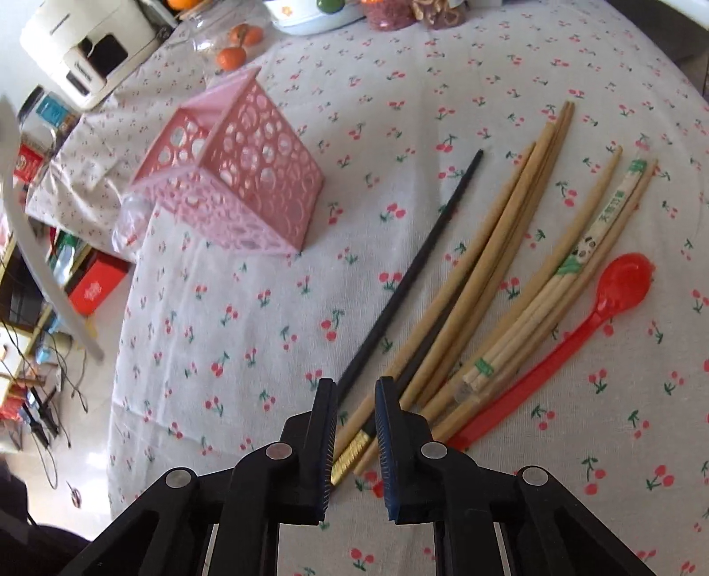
* **estimated depth of the spot at pixel (351, 274):** 19 cm.
* **spatial distance the tan wooden chopsticks at (500, 249) to the pink perforated plastic basket at (234, 177):** 14 cm.
* **the red plastic spoon at (621, 282) depth (from camera):** 12 cm.
* **true distance the spot at pixel (399, 109) to the red plastic spoon at (621, 282):** 20 cm.
* **depth separation the tan wooden chopsticks at (500, 249) to the spot at pixel (319, 188):** 7 cm.
* **further back: the pink perforated plastic basket at (234, 177) or the spot at pixel (527, 69):** The spot at pixel (527, 69).
